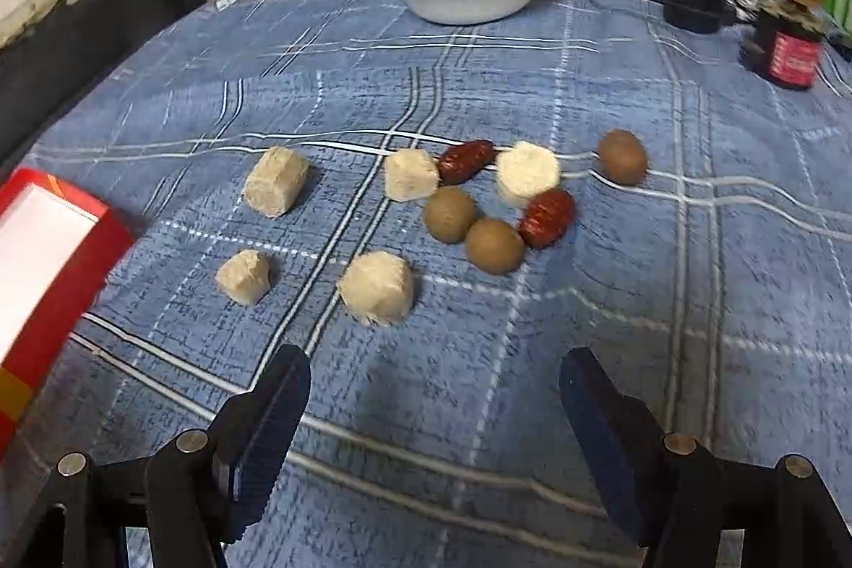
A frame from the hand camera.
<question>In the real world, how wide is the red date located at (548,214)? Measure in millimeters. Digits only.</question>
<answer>19</answer>
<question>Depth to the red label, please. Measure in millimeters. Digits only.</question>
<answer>220</answer>
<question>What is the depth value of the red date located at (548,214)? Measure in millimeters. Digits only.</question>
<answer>172</answer>
